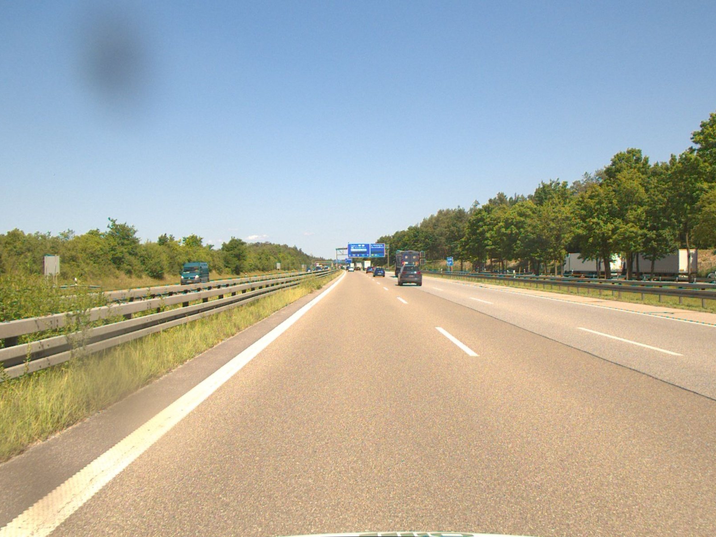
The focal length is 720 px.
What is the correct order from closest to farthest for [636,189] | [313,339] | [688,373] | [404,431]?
[404,431] → [688,373] → [313,339] → [636,189]

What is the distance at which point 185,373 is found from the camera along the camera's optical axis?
10.1 meters

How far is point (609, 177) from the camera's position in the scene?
232 ft

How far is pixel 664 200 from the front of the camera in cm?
5761

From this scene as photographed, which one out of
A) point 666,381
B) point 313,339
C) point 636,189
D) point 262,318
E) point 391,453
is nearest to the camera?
point 391,453

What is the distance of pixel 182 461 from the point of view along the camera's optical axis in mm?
5678

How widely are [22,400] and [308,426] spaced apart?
8.42ft

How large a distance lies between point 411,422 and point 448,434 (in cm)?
61

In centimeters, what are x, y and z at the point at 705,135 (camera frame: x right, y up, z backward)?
(2403, 875, -4925)

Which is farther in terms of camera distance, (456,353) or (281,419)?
(456,353)

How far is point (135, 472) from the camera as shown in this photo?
5323mm

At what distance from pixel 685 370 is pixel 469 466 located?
6.39 m

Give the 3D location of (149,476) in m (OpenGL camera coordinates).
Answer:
(-1.50, -1.43, -5.26)

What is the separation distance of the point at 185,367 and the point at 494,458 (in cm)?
624

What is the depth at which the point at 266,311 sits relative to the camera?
845 inches

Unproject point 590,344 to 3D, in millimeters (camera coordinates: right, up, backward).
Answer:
(4555, -1416, -14049)

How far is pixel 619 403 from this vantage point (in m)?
7.99

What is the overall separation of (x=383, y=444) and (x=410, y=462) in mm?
577

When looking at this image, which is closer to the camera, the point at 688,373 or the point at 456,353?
the point at 688,373

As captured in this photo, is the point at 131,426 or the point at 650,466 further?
the point at 131,426

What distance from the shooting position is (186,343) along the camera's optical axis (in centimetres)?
1185

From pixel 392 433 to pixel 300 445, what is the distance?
0.92 meters

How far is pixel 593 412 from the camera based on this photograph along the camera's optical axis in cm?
754
